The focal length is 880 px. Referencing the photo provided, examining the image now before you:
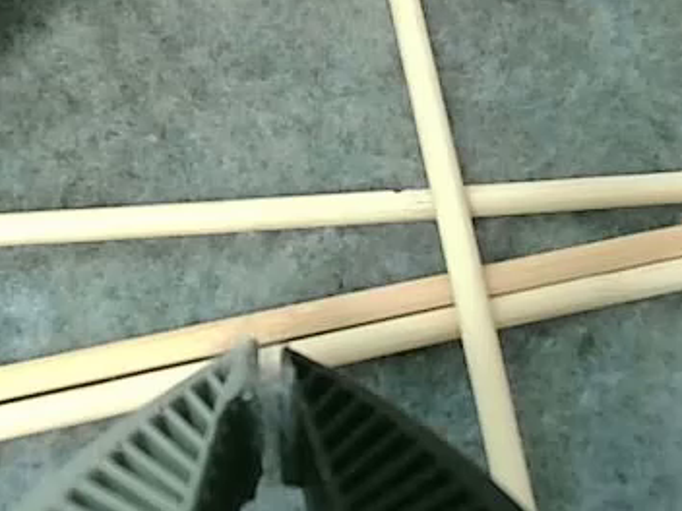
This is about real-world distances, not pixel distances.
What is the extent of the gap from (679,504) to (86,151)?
12.9 centimetres

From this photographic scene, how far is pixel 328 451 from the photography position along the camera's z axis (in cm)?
10.6

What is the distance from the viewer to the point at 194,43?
0.574 feet

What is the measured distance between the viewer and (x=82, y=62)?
0.174 m

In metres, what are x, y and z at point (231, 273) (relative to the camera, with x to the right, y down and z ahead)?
(-0.020, 0.003, 0.163)

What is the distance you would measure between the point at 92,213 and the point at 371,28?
66mm

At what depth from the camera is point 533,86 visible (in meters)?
0.177

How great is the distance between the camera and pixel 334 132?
172mm

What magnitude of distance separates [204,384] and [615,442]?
8.2 centimetres

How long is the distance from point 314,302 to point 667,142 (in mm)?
79

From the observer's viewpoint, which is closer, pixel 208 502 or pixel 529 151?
pixel 208 502

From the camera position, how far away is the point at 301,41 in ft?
0.576

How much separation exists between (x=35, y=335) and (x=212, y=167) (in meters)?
0.045

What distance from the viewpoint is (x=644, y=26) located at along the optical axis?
0.180 m

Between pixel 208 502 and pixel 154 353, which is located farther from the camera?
pixel 154 353

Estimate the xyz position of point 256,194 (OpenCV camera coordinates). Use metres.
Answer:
(-0.016, -0.012, 0.168)

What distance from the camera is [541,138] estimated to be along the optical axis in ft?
0.576

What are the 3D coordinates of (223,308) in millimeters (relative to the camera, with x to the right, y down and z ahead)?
(-22, 10, 162)

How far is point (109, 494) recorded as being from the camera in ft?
0.318

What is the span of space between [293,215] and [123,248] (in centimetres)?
3.2

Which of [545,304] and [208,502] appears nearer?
[208,502]
